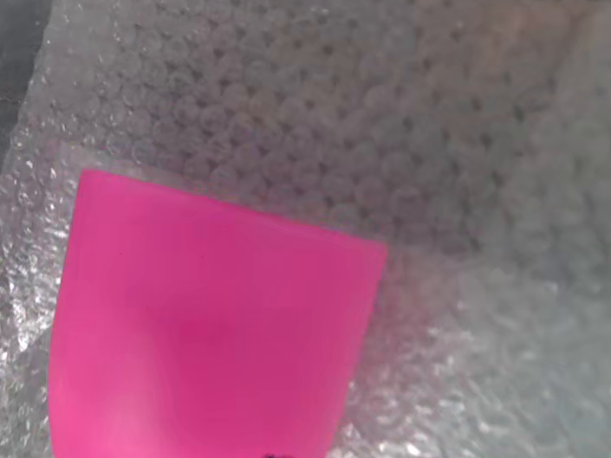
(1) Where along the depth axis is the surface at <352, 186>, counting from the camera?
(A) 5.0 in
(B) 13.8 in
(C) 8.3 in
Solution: C
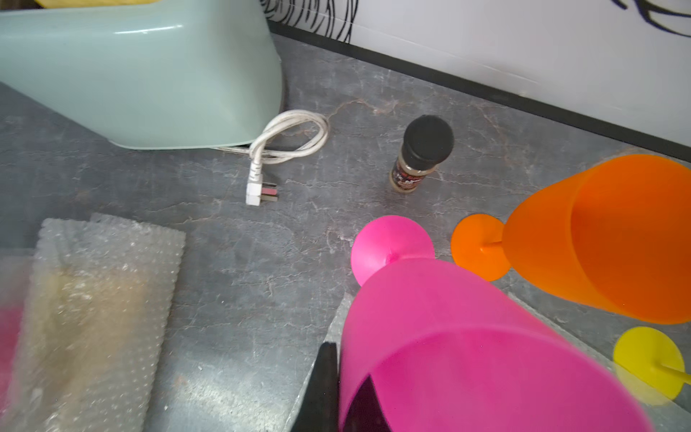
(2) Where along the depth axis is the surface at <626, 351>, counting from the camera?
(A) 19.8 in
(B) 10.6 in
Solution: B
